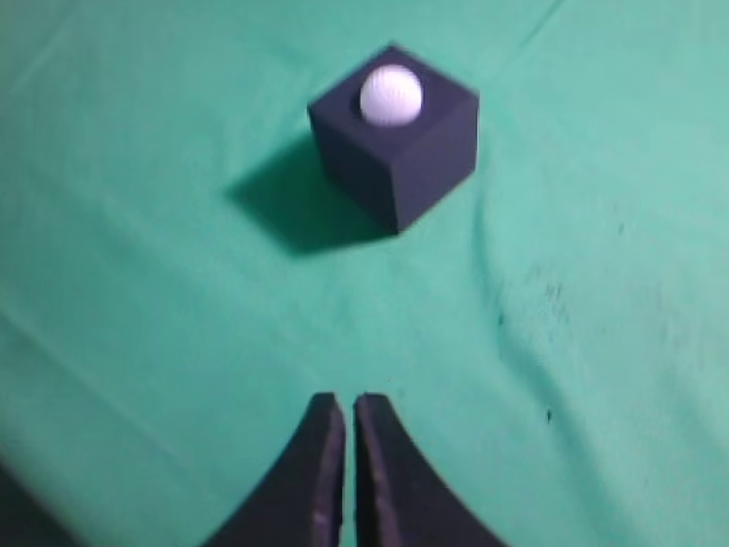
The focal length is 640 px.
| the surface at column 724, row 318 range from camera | 40.3 cm |
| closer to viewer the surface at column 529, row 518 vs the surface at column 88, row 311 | The surface at column 529, row 518 |
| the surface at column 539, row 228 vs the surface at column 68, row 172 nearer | The surface at column 539, row 228 |
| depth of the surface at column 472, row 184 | 47.9 cm |
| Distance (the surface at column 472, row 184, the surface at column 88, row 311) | 29.4 cm |
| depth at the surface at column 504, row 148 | 49.3 cm |
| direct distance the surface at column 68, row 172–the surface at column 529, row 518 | 44.0 cm |
